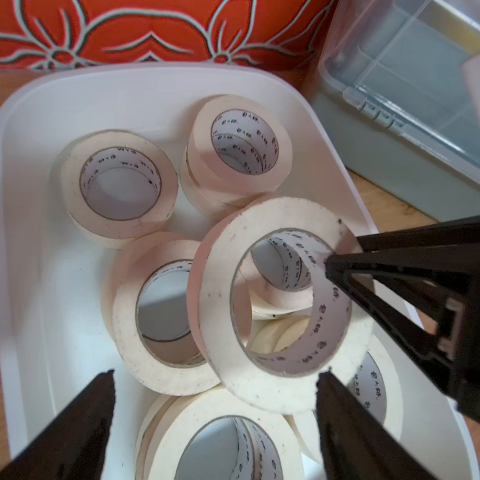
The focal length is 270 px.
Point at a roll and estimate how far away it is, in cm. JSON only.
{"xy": [107, 151], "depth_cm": 28.8}
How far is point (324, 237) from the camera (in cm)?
17.0
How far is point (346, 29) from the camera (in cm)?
30.8
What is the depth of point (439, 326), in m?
0.13
